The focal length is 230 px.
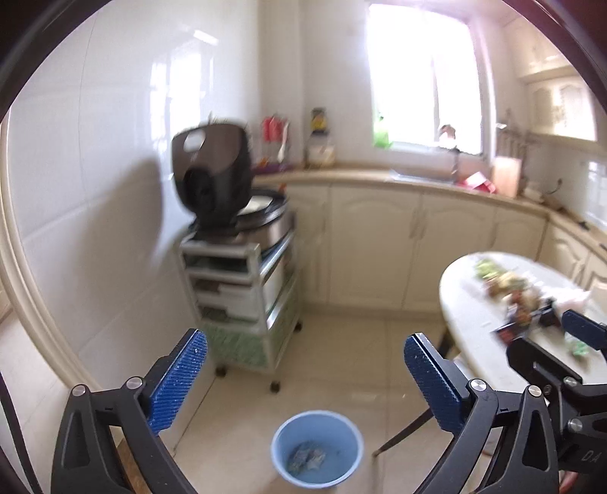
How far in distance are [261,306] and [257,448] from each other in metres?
0.541

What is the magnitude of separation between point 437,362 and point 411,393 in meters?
1.003

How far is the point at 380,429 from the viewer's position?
71.6cm

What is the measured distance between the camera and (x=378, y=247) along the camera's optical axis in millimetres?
1080

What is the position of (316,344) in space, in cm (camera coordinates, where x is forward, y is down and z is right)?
(114.9, 40.1, 5.3)

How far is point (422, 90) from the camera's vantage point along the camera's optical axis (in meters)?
1.168

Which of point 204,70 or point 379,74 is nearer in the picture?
point 204,70

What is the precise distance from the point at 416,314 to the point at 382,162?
95.6 centimetres

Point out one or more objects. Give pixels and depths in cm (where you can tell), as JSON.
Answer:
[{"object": "wall tiles", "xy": [95, 171]}, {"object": "blue bin", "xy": [318, 448], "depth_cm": 61.9}]

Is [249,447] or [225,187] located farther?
[249,447]

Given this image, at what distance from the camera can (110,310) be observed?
466 millimetres

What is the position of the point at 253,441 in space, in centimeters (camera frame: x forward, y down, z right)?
(69.0, 65.3, -19.1)

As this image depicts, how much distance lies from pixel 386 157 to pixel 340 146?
304 mm

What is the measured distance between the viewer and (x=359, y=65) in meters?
1.109

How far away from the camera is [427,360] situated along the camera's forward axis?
83 millimetres

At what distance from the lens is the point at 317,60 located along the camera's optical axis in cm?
113.0

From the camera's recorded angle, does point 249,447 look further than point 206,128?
Yes

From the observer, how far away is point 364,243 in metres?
1.086
